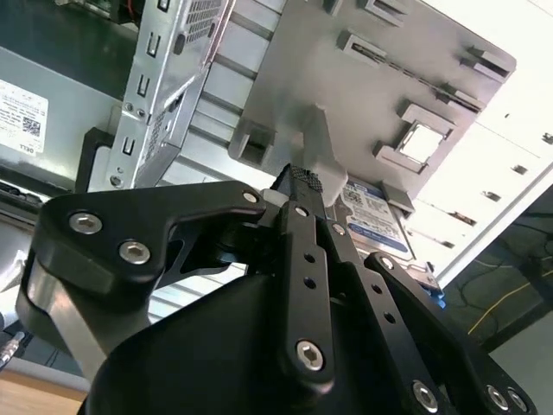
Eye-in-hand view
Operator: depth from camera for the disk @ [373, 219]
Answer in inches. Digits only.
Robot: 12.3
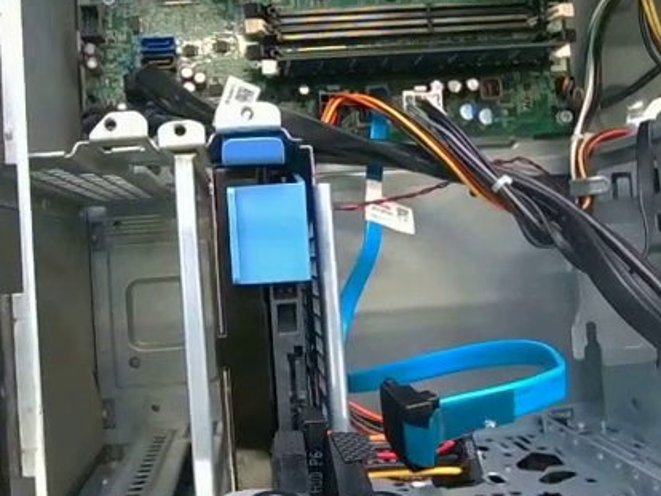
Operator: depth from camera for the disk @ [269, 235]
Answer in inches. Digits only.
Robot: 6.6
